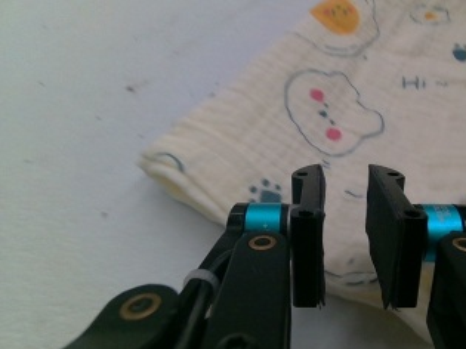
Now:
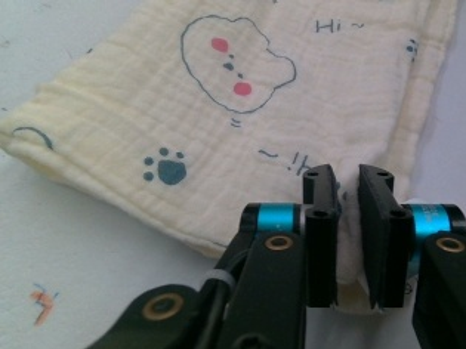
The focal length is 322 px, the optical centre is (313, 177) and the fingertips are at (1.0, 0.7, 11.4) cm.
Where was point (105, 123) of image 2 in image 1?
[222, 154]
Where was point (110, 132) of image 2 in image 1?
[225, 162]
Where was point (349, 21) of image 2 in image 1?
[434, 79]
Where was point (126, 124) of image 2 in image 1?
[238, 157]
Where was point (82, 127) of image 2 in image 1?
[205, 156]
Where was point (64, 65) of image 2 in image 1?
[193, 106]
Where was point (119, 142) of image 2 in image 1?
[232, 171]
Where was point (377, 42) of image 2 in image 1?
[461, 100]
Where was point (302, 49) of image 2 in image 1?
[389, 103]
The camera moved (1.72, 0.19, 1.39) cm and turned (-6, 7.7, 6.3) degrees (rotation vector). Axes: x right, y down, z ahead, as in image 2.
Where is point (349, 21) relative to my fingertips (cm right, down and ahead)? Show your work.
Same point in image 1: (434, 79)
Lens distortion: small
With the camera's turn undone = (434, 79) rotated by (6, -7.7, -6.3) degrees = (377, 35)
Disparity in x = 377 − 349 = 28 px
Pixels from centre = 377 − 313 = 64 px
Depth = (focal length × move right − pixels from centre × move ahead) / disparity = (322 × 1.72 − 64 × 1.39) / 28 = (553.84 − 88.96) / 28 = 464.88 / 28 = 16.6 cm
Right of the camera = (x − centre x) × depth / focal length = (349 − 313) × 16.6 / 322 = 1.9 cm
Down from the camera = (y − centre y) × depth / focal length = (21 − 177) × 16.6 / 322 = -8.0 cm
Offset = (right, down, depth) − fingertips = (1.9, -8.0, 16.6) − (1.0, 0.7, 11.4) = (0.9, -8.7, 5.2) cm
If I closed now, would that point be between the fingertips? no
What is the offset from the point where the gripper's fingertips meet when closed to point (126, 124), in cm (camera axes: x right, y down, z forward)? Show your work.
Same point in image 1: (238, 157)
Lens distortion: small
With the camera's turn undone = (238, 157) rotated by (6, -7.7, -6.3) degrees = (186, 133)
Disparity in x = 186 − 126 = 60 px
Pixels from centre = 186 − 313 = -127 px
Depth = (focal length × move right − pixels from centre × move ahead) / disparity = (322 × 1.72 − (-127) × 1.39) / 60 = (553.84 − (-176.53)) / 60 = 730.37 / 60 = 12.2 cm
Right of the camera = (x − centre x) × depth / focal length = (126 − 313) × 12.2 / 322 = -7.1 cm
Down from the camera = (y − centre y) × depth / focal length = (124 − 177) × 12.2 / 322 = -2.0 cm
Offset = (right, down, depth) − fingertips = (-7.1, -2.0, 12.2) − (1.0, 0.7, 11.4) = (-8.1, -2.7, 0.8) cm
If I closed now, would that point be between the fingertips? no
